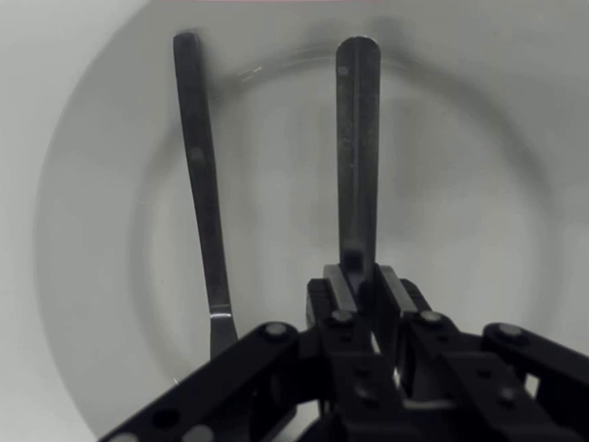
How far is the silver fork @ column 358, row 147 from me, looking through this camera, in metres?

0.163 metres

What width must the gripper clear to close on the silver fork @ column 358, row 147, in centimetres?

1.4 centimetres

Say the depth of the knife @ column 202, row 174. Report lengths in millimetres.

185 millimetres

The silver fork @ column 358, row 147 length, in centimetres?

8.9 centimetres

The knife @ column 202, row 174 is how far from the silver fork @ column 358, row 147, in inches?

2.5 inches

